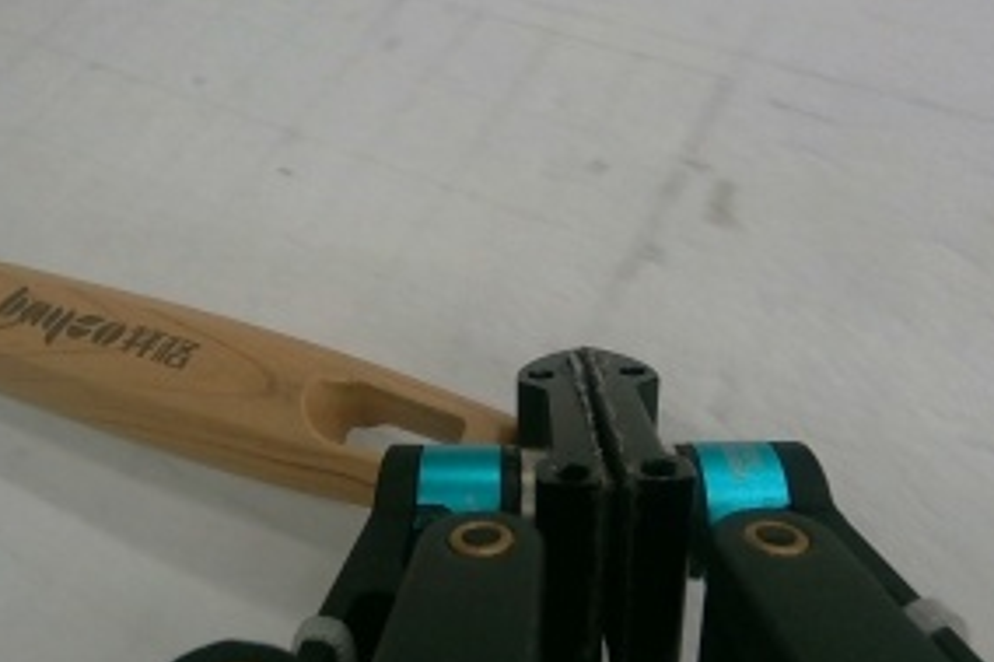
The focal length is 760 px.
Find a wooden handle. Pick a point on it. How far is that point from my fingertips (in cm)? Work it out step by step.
Where the fingertips would meet: pixel (559, 446), depth ≈ 11.2 cm
Wooden handle: pixel (152, 369), depth ≈ 12.2 cm
Ahead = object depth - fingertip depth = 12.2 - 11.2 = 1.0 cm
Right of the fingertips ≈ -6.5 cm
Down from the fingertips ≈ -1.2 cm
Straight-line distance = sqrt(ahead^2 + right^2 + down^2) = sqrt(1.0^2 + (-6.5)^2 + (-1.2)^2) = 6.7 cm
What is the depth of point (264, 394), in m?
0.110
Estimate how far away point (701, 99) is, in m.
0.152
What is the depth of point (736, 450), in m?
0.085
